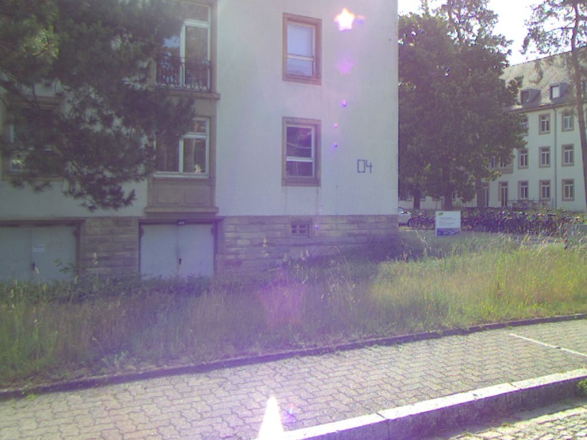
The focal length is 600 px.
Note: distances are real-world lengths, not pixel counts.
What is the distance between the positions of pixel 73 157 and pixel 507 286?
7236 millimetres

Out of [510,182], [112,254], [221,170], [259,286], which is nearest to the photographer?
[259,286]

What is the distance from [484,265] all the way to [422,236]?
11.6 meters

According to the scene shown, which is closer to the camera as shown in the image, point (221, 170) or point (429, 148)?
point (221, 170)

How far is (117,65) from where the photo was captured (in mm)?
9306

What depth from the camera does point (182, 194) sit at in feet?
62.0

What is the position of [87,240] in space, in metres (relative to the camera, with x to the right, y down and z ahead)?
(-5.86, 0.55, 17.66)

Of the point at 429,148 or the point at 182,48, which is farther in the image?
the point at 429,148

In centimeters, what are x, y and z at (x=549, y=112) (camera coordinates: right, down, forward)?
(2764, -1112, 6307)

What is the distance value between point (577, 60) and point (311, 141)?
3865cm

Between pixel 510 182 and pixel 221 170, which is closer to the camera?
pixel 221 170

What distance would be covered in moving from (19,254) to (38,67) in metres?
10.6

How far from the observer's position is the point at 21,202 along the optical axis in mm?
16829

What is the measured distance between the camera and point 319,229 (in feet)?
69.6

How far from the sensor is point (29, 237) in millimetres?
17320

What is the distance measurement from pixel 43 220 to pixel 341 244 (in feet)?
31.8

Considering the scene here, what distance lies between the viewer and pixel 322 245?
21.4 meters

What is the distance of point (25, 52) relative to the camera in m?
7.65

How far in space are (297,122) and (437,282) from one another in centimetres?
1387

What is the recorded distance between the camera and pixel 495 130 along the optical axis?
3733 centimetres

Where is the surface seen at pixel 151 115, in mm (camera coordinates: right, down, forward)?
(-2907, -2084, 12479)

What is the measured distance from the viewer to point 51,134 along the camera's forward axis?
10.1 m

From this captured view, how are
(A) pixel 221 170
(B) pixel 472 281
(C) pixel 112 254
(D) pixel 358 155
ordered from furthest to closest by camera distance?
(D) pixel 358 155 → (A) pixel 221 170 → (C) pixel 112 254 → (B) pixel 472 281
